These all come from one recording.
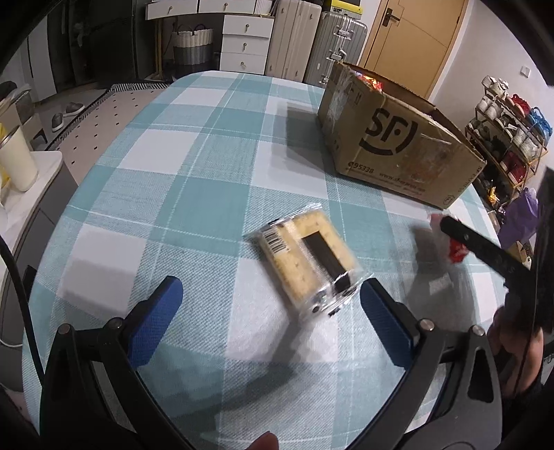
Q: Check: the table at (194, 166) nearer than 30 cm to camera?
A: Yes.
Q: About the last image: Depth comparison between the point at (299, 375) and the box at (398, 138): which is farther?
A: Looks like the box at (398, 138).
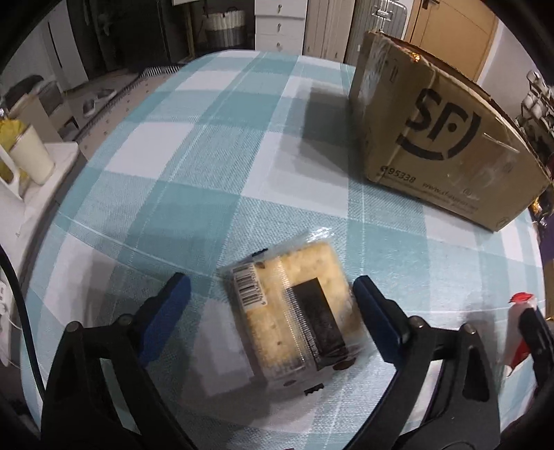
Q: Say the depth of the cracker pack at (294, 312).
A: It's about 9.7 cm away.
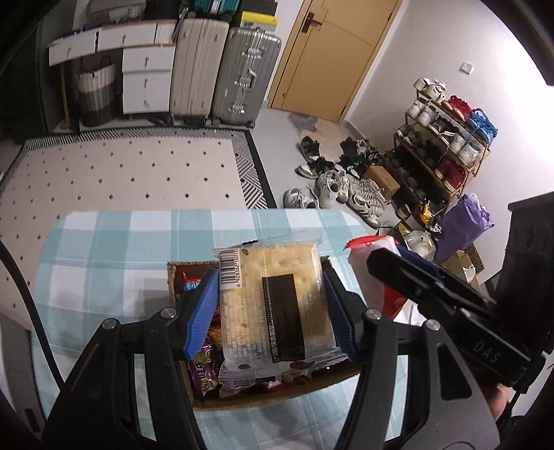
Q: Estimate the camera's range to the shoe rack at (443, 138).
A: About 97.5 cm.
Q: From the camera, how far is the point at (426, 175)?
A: Around 128.8 cm.
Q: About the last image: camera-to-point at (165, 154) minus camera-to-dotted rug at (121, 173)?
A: By about 18.0 cm.
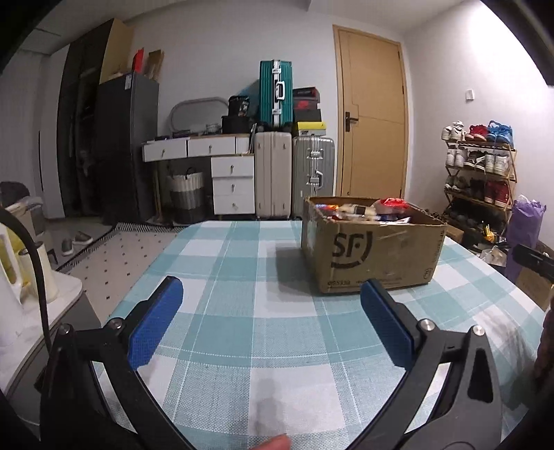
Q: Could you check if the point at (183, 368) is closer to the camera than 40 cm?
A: Yes.
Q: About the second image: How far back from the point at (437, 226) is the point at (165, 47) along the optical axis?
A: That's about 103.5 cm.
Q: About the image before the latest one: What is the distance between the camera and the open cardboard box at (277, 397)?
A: It's about 14.9 cm away.
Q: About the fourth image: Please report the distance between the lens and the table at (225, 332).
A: 21.0 cm, roughly.
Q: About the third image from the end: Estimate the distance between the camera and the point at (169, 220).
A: Looks like 13.9 cm.
